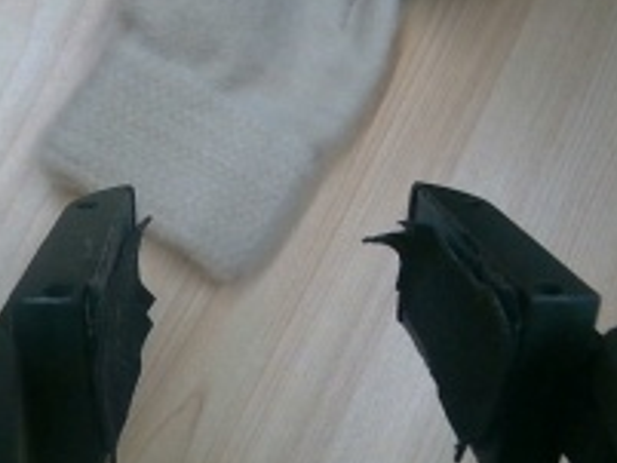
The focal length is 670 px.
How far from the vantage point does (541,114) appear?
0.827ft

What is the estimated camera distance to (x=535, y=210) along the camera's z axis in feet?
0.789

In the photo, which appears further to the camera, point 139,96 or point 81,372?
point 139,96

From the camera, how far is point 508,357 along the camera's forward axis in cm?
8.2

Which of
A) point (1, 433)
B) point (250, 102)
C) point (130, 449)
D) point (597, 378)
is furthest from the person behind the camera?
point (250, 102)

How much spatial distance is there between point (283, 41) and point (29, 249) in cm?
10.9

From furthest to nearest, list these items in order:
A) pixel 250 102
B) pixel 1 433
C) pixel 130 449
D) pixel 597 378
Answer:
pixel 250 102
pixel 130 449
pixel 597 378
pixel 1 433

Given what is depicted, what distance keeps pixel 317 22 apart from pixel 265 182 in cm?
6.7

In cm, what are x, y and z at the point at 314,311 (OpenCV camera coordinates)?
(0.1, 2.5, 21.3)

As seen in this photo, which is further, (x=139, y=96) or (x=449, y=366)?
(x=139, y=96)

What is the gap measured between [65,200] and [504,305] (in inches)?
6.33

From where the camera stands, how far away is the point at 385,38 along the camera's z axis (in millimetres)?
240

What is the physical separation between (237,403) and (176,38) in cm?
11.3

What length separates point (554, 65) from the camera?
26.0cm

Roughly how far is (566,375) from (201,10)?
0.531ft

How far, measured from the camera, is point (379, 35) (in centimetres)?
24.0

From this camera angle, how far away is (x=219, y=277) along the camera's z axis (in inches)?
7.96

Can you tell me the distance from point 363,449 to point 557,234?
0.329 feet

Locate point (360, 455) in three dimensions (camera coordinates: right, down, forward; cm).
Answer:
(1.5, 6.8, 20.3)

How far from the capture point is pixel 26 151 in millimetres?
209

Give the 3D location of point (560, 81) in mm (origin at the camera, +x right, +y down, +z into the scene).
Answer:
(91, -55, 258)

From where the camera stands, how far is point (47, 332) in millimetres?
75

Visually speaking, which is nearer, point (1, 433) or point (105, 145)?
point (1, 433)
